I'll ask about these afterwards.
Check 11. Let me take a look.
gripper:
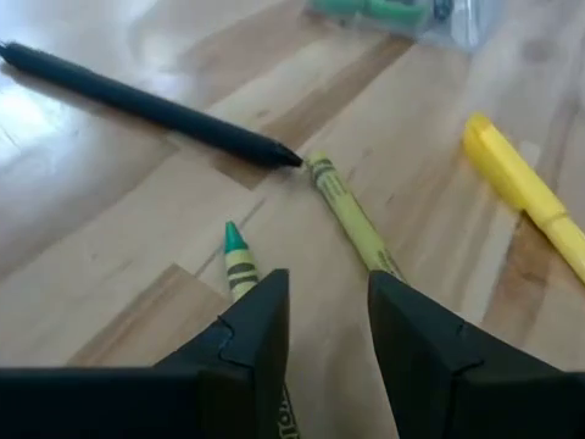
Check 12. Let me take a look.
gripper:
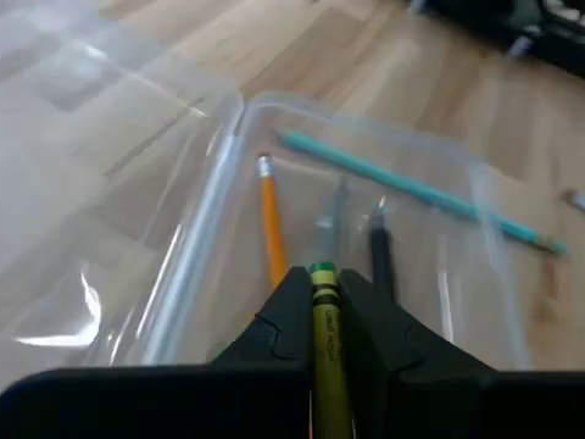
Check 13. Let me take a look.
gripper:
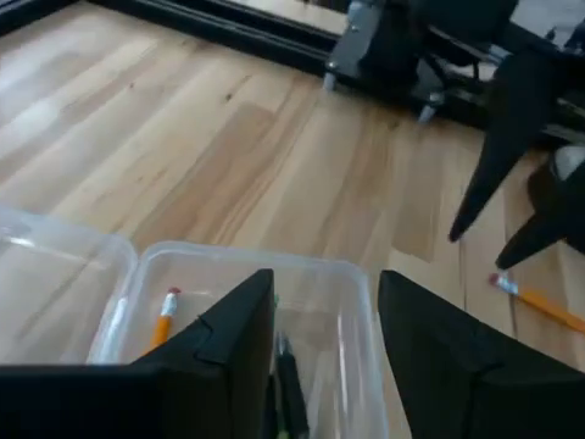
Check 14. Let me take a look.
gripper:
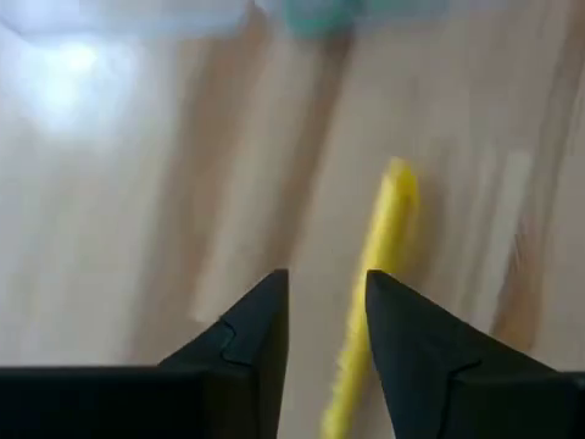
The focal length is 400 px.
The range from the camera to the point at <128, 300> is 21.3 cm.
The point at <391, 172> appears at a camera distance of 17.3 cm.
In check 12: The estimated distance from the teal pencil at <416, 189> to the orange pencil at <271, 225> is 9.9 cm.
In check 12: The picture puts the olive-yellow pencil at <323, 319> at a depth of 8.9 cm.
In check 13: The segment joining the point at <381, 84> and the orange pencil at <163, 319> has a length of 30.8 cm.
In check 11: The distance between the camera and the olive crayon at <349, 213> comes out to 13.5 cm.
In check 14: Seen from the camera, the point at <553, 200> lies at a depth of 15.2 cm.
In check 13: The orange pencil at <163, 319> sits 22.1 cm from the camera.
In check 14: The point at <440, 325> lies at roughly 7.2 cm from the camera.
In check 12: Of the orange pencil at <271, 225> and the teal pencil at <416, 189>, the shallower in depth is the orange pencil.
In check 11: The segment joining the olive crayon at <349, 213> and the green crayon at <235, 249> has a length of 4.0 cm.
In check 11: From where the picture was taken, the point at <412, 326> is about 7.2 cm away.
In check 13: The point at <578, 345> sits 25.8 cm from the camera.
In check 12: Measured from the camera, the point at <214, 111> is 24.3 cm away.
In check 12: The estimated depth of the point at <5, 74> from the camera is 22.3 cm.
